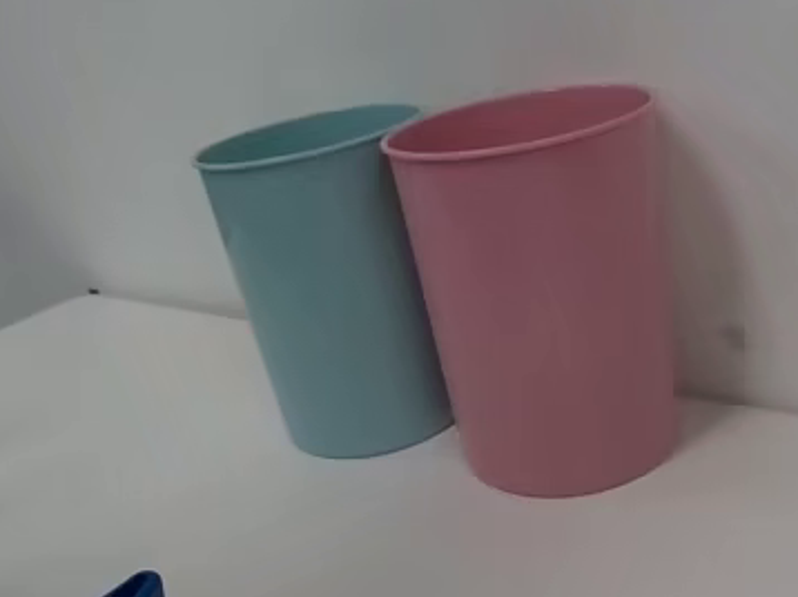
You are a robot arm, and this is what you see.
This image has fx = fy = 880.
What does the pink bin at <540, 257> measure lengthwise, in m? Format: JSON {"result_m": 0.27}
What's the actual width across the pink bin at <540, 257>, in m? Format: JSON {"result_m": 0.14}
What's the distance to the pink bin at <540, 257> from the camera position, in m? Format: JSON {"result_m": 0.48}
